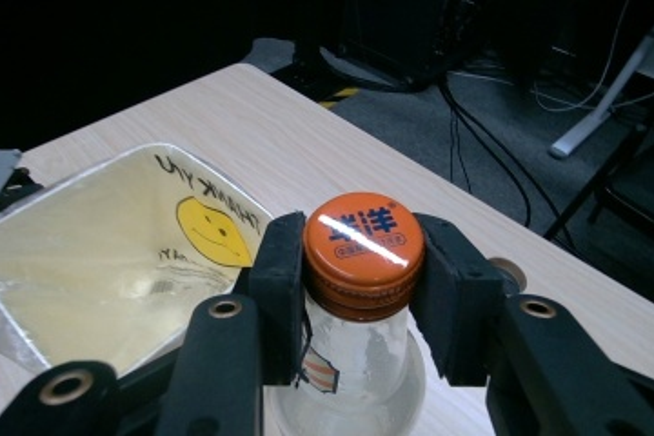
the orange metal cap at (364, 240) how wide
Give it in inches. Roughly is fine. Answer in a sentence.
Measured across, the orange metal cap at (364, 240) comes to 1in.
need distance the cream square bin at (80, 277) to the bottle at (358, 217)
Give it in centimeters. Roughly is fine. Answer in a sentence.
A straight line from the cream square bin at (80, 277) to the bottle at (358, 217) would be 31cm long.
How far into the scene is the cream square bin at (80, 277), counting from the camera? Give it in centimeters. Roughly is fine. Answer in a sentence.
The z-distance from the camera to the cream square bin at (80, 277) is 32cm.
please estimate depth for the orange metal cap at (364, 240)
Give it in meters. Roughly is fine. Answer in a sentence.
The z-distance from the camera to the orange metal cap at (364, 240) is 0.09m.
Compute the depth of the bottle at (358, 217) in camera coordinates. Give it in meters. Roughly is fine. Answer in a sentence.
The bottle at (358, 217) has a depth from the camera of 0.09m.
